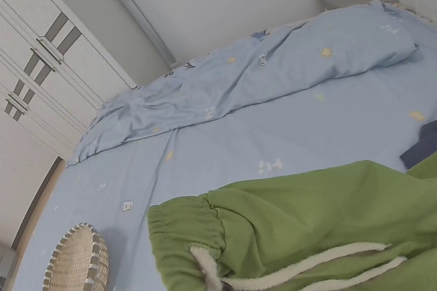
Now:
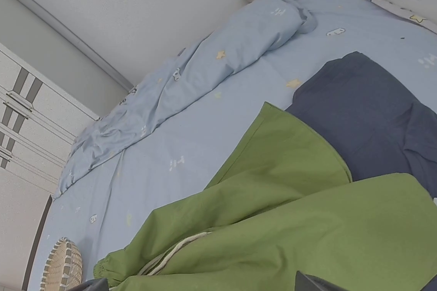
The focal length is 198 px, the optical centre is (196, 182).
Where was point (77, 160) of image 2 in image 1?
[107, 128]
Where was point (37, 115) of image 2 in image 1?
[65, 69]
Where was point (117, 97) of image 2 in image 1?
[159, 68]
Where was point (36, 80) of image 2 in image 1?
[75, 30]
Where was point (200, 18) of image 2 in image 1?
[268, 6]
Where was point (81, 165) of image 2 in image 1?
[112, 135]
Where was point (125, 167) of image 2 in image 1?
[181, 151]
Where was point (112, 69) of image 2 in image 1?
[157, 37]
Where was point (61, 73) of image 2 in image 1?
[104, 28]
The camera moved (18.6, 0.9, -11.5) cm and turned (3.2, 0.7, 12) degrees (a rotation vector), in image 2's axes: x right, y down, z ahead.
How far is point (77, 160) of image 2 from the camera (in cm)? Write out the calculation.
Same point in image 1: (107, 128)
Lens distortion: too large to triangulate
Depth: about 98.1 cm
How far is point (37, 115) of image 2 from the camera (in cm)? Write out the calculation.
Same point in image 1: (65, 69)
Lens distortion: too large to triangulate
Depth: about 121.9 cm
